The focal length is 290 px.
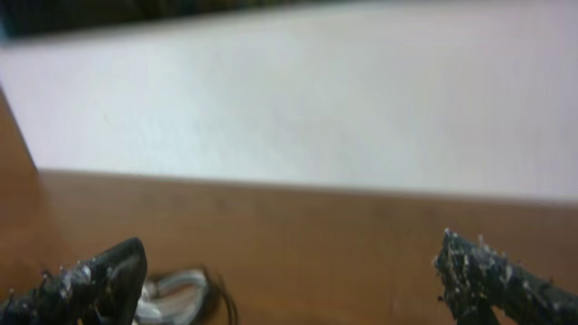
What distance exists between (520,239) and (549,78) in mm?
263

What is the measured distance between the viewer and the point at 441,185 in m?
0.583

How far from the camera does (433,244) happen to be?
18.00 inches

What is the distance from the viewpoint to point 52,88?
0.786 meters

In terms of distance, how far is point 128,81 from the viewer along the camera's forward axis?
70.6 cm

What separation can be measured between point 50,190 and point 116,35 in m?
0.454

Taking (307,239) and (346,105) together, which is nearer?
(307,239)

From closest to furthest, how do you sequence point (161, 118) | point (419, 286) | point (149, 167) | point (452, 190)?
point (419, 286), point (452, 190), point (161, 118), point (149, 167)

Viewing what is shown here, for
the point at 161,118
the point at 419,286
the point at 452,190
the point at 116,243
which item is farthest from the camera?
the point at 161,118

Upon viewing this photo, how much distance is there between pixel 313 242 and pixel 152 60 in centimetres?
53.7

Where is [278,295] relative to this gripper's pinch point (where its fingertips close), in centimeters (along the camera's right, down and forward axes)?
(-1.0, 14.7, 30.0)

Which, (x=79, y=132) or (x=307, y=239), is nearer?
(x=307, y=239)

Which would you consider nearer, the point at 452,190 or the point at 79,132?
the point at 452,190

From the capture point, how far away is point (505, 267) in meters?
0.069

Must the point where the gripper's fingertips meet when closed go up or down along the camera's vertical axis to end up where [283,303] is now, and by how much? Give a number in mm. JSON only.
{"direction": "down", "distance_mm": 152}

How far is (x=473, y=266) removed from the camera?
75 mm

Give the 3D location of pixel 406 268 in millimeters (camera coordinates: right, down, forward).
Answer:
(172, 154, 417)

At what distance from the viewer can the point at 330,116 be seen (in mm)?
595

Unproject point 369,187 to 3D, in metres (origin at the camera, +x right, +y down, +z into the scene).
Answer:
(0.179, 0.056, 0.628)

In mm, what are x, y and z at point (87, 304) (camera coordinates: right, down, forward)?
(-46, 33, 66)

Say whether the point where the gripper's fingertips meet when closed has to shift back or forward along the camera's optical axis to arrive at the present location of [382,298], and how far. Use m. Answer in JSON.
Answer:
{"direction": "forward", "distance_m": 0.280}

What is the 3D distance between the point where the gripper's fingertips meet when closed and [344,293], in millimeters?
333

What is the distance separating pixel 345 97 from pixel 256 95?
18.8 centimetres

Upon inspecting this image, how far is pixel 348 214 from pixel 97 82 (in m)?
0.691

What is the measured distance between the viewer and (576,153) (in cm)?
49.6

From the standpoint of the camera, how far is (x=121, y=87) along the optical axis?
718 mm

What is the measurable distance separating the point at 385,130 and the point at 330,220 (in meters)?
0.206
